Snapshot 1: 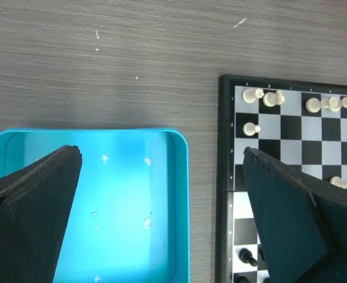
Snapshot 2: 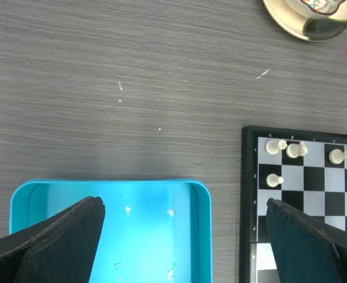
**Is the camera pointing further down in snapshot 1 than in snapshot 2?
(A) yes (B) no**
A

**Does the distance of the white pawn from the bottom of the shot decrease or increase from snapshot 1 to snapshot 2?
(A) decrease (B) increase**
A

